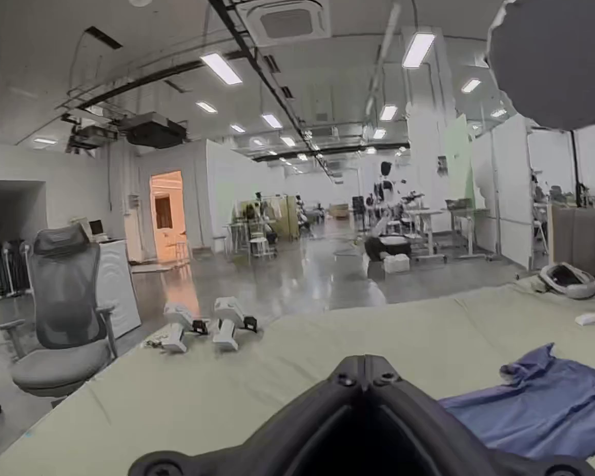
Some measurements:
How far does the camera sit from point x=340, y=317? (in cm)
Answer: 116.3 centimetres
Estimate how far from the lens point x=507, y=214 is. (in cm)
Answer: 292.0 centimetres
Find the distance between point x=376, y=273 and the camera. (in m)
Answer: 3.733 metres
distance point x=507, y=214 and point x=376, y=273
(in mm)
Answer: 1886 millimetres
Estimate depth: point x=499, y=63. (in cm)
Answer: 96.9 centimetres
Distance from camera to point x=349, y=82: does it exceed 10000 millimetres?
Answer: no
